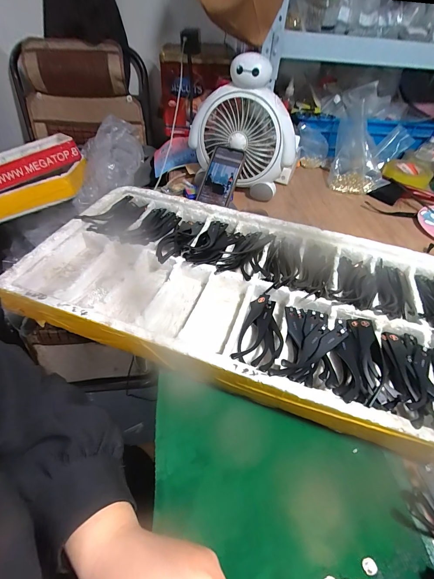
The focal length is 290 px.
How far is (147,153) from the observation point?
1090mm

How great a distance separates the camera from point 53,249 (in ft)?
1.620

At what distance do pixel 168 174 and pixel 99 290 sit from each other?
1.658ft

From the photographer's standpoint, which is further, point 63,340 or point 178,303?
point 63,340

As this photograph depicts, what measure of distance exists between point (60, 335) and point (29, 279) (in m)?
0.601

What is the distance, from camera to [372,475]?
1.096 feet

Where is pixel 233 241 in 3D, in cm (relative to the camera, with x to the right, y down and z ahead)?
(3.3, -9.6, 57.2)

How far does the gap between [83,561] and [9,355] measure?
166 mm

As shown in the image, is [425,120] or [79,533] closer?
[79,533]

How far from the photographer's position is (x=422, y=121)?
946 millimetres

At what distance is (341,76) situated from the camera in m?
1.024

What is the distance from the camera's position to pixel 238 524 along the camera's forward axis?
298 millimetres

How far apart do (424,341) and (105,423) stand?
443mm

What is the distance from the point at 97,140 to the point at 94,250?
1.908 feet

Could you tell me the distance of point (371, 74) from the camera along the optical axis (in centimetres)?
90.4

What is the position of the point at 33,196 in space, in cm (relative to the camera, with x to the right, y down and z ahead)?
(-46.1, -23.2, 71.8)

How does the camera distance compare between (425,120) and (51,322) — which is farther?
(425,120)

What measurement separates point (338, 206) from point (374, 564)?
2.451ft

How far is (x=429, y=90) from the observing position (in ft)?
3.941

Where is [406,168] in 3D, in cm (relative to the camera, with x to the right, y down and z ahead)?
(58.0, -36.8, 87.5)

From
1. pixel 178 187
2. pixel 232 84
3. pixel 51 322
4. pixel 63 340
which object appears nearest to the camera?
pixel 51 322

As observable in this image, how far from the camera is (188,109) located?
1.017m

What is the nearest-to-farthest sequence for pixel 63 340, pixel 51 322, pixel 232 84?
pixel 51 322
pixel 232 84
pixel 63 340
